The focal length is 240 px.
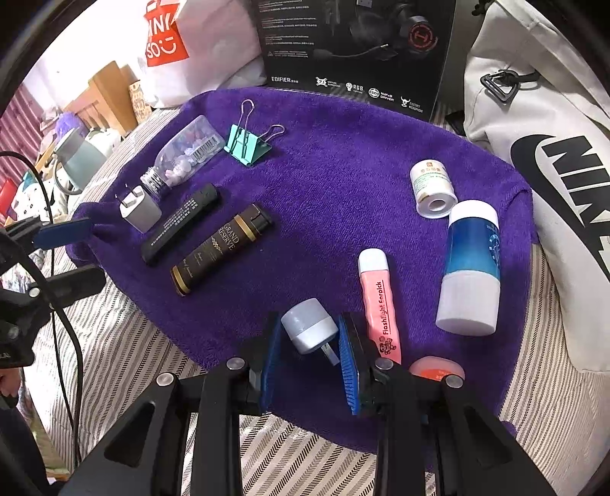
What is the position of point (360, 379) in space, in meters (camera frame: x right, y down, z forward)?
(0.017, 0.041, 0.071)

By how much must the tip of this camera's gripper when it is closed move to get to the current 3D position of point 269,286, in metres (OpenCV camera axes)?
(-0.025, -0.020, 0.009)

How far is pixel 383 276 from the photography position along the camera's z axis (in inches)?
4.79

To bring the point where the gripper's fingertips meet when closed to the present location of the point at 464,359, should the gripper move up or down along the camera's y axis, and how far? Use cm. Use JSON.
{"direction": "down", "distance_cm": 2.3}

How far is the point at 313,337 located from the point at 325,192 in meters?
0.10

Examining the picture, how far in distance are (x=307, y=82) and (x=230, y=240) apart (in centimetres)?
21.9

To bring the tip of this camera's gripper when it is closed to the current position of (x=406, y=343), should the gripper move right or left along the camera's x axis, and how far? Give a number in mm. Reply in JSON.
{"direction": "right", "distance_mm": 53}

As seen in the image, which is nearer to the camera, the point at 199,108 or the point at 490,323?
the point at 490,323

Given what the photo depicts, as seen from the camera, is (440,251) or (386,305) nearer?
(386,305)

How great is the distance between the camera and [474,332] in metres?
0.10

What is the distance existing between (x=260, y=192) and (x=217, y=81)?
0.669ft

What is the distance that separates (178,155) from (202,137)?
2.7cm

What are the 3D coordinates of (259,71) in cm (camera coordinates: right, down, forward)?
(-6.7, -24.6, 22.9)

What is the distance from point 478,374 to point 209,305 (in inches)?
6.77

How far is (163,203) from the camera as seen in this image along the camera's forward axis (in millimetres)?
175

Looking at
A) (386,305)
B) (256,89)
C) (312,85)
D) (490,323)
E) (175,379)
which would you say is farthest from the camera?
(312,85)

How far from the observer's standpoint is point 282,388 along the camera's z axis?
107 mm

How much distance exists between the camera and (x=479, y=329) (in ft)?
0.30

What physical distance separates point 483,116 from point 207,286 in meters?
0.27

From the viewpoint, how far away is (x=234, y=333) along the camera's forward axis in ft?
0.42

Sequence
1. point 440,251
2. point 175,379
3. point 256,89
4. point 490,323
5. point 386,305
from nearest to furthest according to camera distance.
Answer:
1. point 175,379
2. point 490,323
3. point 386,305
4. point 440,251
5. point 256,89

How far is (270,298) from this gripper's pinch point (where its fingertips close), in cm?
2.8

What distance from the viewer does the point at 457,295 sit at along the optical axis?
9.8 centimetres

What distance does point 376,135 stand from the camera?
0.17 m

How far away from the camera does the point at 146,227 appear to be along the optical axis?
0.17m

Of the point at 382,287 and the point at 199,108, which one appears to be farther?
the point at 199,108

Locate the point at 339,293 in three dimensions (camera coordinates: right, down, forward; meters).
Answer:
(0.017, 0.019, 0.133)
